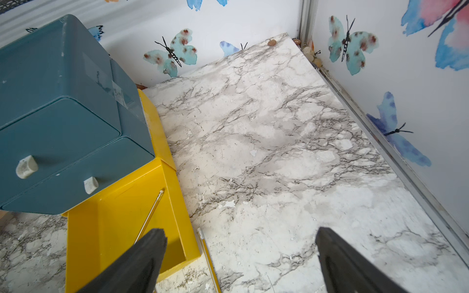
Which side would I find the drawer pencil @ x=149, y=215 on relative to my fingers, left or right?
A. left
B. right
=> A.
Before grasping the outer pencil @ x=206, y=253, should you move the gripper right?
A. No
B. Yes
=> A.
Would the outer pencil @ x=206, y=253 remain out ahead of the end effector after it moves 5 centimetres forward?
A. No
B. Yes
=> B.
From the wrist camera, does the chest @ x=58, y=88 show up left or right of the gripper?
A. right
B. left
=> B.
